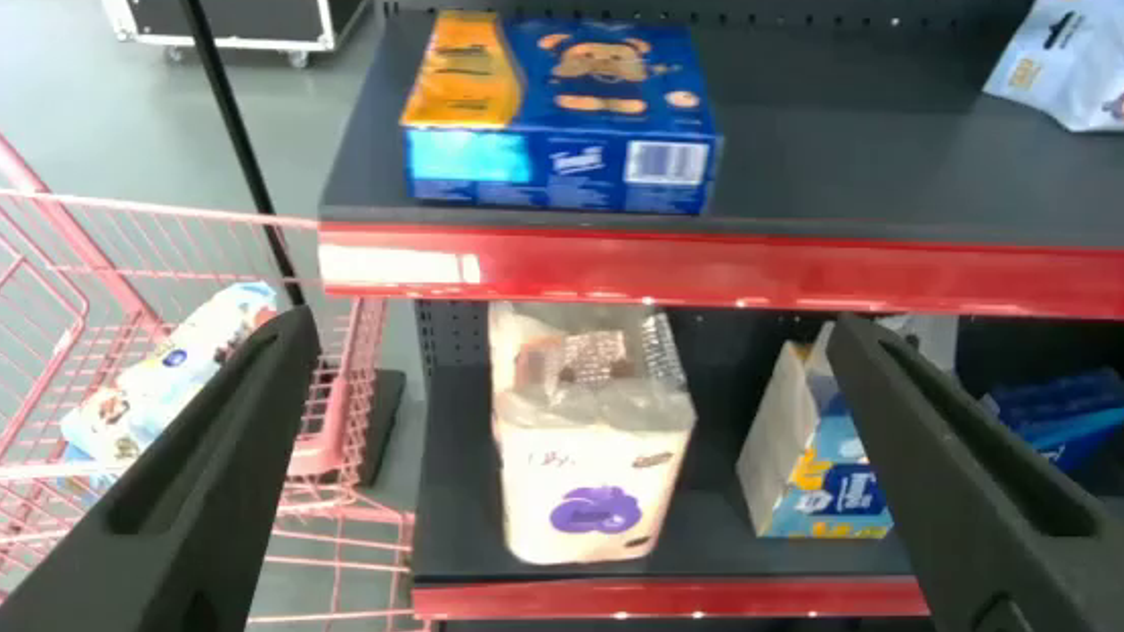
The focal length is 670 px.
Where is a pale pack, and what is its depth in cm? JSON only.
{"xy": [163, 372], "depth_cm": 62.7}
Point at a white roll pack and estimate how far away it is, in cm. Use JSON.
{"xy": [588, 444], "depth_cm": 56.9}
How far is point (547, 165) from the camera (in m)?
0.352
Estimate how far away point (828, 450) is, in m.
0.584
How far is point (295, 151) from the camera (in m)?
2.246
